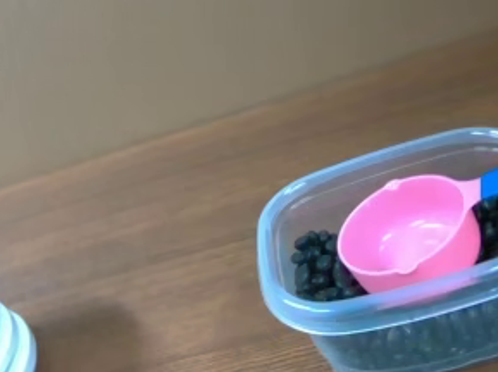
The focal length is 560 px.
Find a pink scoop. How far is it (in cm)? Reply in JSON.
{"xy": [410, 235], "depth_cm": 30.8}
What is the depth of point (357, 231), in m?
0.313
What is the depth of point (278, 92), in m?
0.637
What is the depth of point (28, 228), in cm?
55.0
